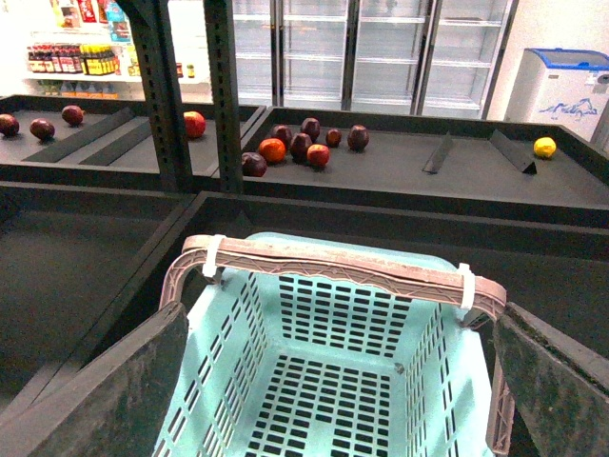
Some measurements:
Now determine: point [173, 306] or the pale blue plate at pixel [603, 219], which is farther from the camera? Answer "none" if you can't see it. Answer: none
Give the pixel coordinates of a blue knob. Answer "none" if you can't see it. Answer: none
Find a handle and give the pixel. Answer "none" if you can't see it. Answer: [333, 268]
What is the depth value of the basket at pixel [324, 381]? Answer "none" if you can't see it. Answer: About 552 mm
